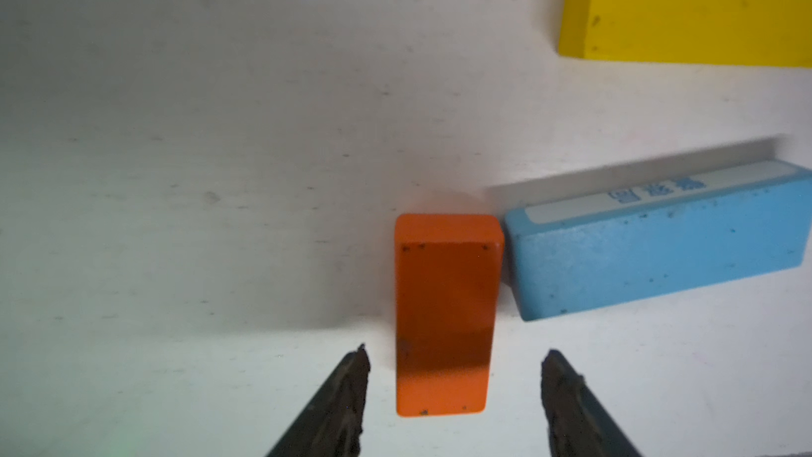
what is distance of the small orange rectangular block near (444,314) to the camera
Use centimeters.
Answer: 9.4 cm or so.
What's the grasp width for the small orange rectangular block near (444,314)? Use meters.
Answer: Something like 0.028 m.
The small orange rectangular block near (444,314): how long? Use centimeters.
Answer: 6.1 cm or so.
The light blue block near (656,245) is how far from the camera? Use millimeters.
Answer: About 96 mm.
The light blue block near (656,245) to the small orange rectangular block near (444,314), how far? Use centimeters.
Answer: Just about 6.3 cm.
